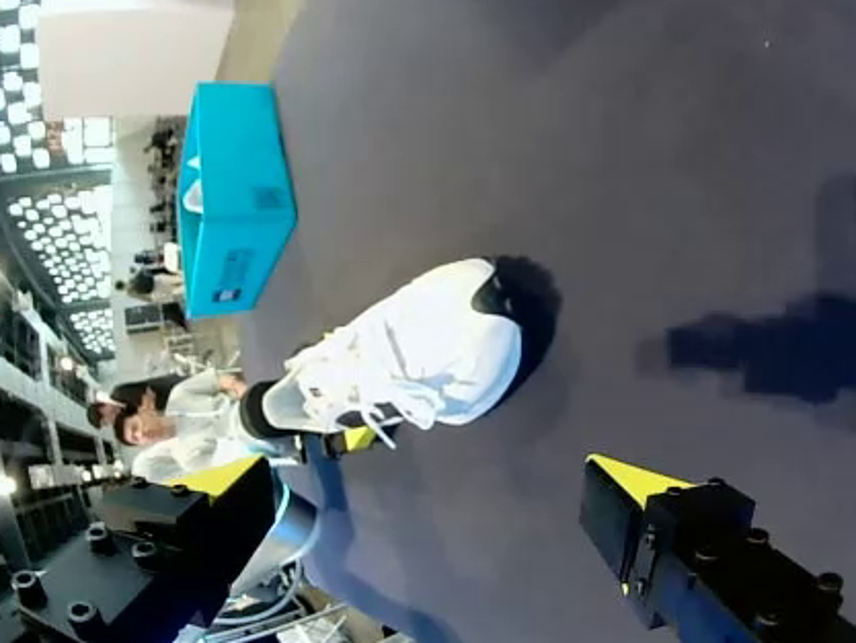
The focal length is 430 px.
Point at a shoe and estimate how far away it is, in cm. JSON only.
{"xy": [430, 356], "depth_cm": 26.6}
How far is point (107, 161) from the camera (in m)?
5.340
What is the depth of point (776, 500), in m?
0.153
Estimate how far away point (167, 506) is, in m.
0.067
